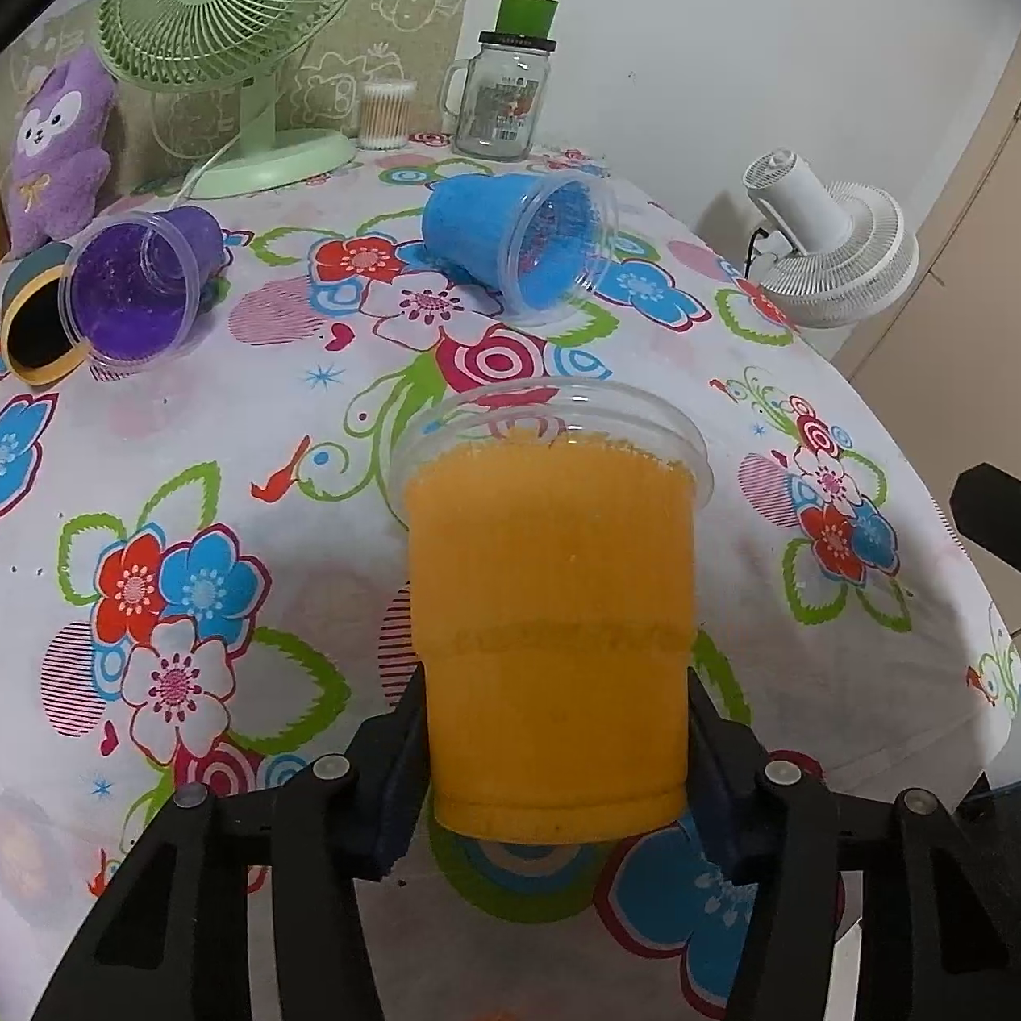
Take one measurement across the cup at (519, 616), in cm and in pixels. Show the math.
True size ≈ 5.5 cm
Edge pixels: (412, 632), (692, 591)
Apparent size = √((692 - 412)² + (632 - 591)²) = 283 px
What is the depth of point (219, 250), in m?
0.186
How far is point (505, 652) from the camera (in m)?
0.081
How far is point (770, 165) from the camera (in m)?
0.485
